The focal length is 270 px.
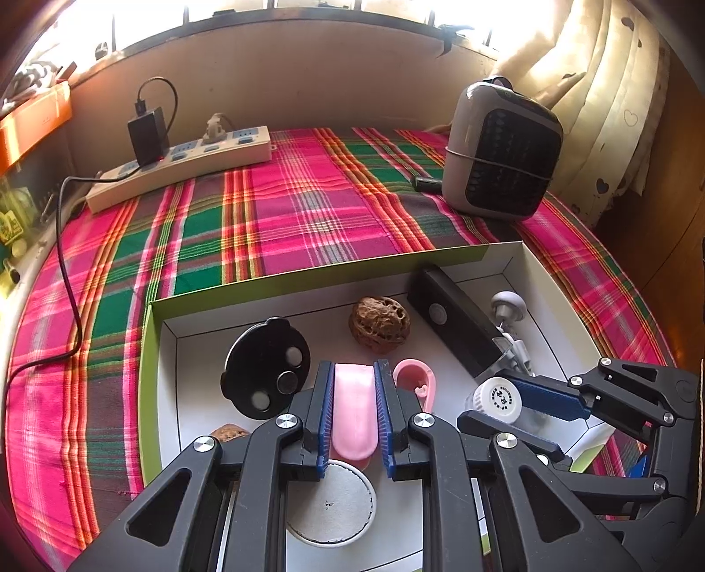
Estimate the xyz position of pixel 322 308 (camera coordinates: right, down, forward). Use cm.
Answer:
(-1.7, 0.5, 15.6)

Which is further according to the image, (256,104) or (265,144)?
(256,104)

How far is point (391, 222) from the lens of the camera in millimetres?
222

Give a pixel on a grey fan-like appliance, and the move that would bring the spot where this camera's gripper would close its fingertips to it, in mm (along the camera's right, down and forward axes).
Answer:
[502,148], offset (129, -165, 52)

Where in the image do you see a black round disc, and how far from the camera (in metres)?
(265,366), 0.109 metres

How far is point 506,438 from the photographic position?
66 mm

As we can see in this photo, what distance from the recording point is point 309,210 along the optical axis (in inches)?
8.59

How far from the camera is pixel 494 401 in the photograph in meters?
0.114

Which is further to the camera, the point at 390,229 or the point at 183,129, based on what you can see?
the point at 183,129

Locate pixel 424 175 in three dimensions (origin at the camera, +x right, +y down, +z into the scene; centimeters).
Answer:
(8.6, -14.8, 29.3)

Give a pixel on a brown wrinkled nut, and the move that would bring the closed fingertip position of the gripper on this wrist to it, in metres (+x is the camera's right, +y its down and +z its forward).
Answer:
[378,323], offset (0.013, -0.023, -0.002)

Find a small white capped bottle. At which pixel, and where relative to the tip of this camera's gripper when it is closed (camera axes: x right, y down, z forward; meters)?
(498, 398), offset (0.073, 0.015, -0.015)

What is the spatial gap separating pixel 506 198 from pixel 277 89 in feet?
1.248

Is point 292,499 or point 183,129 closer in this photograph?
point 292,499

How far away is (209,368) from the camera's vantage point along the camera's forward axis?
129mm

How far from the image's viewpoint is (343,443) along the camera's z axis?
0.093m

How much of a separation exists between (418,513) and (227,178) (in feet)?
1.062

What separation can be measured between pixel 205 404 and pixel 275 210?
0.539 feet

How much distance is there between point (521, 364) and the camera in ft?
0.435

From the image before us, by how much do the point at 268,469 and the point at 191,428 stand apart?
0.262ft

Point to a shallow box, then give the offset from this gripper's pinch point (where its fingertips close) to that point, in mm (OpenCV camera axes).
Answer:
(308, 276), offset (-22, -46, 4)

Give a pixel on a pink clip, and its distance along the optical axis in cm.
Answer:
[354, 408], 10.3 cm

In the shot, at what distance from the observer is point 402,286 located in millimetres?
164
